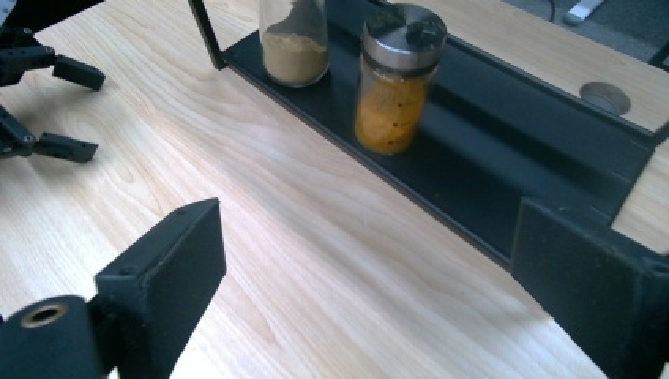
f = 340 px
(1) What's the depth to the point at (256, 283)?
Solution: Roughly 252 mm from the viewpoint.
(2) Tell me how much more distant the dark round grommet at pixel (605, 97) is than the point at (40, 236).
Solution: It's 78 mm deeper.
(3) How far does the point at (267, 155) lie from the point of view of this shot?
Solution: About 312 mm.
